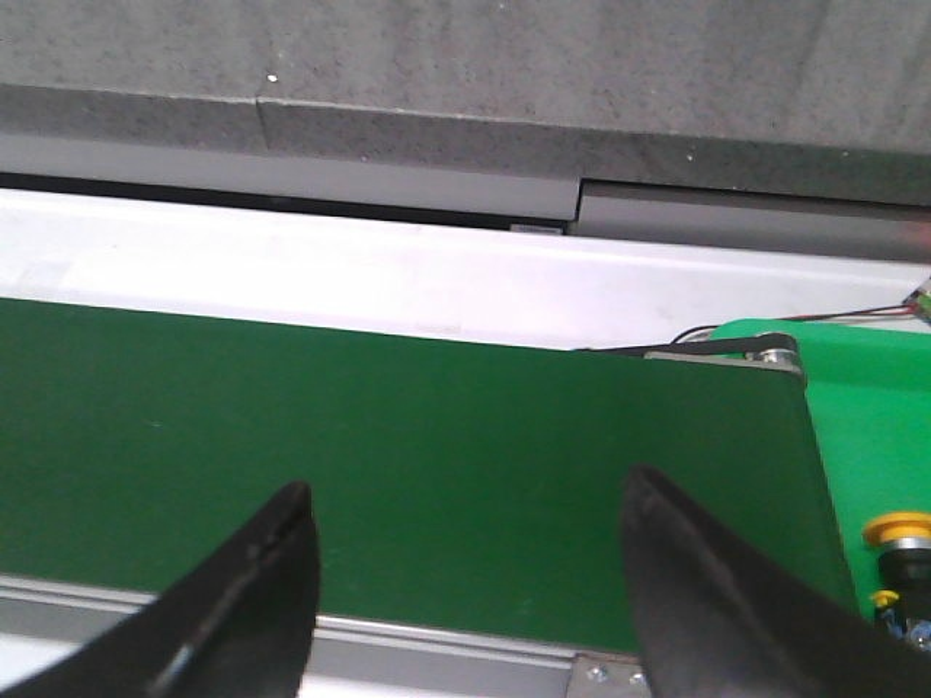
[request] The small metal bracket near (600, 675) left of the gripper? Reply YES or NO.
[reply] NO
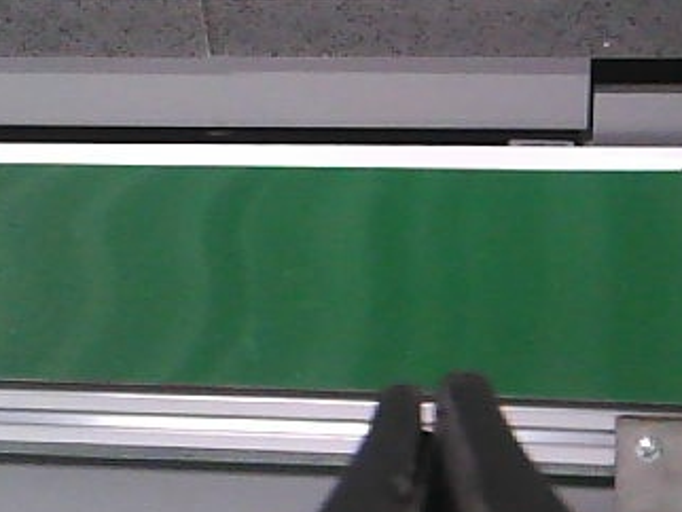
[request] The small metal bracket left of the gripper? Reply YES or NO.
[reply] NO
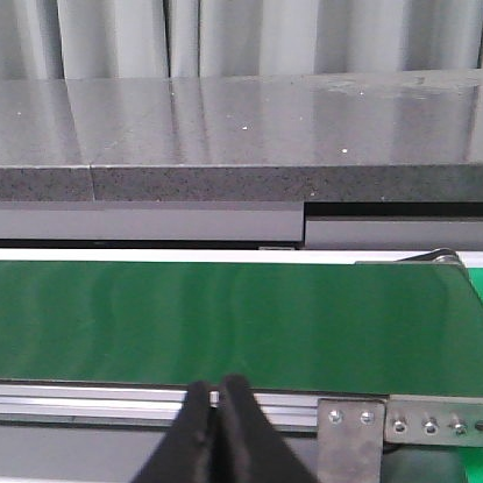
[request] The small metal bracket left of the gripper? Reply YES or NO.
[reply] NO
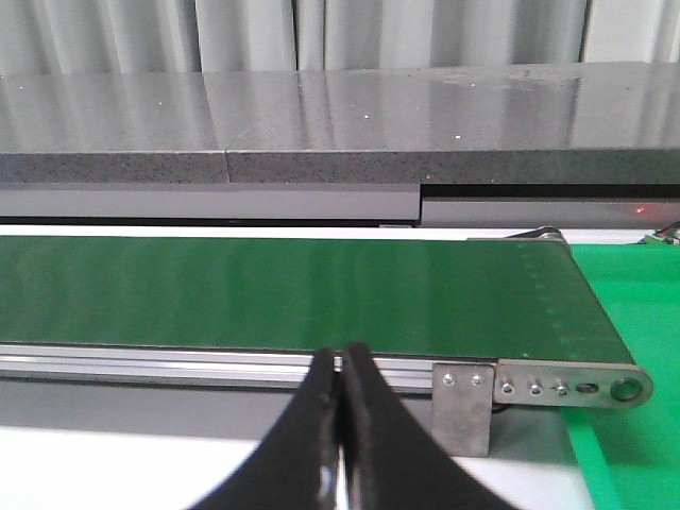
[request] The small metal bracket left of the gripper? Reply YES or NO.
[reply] NO
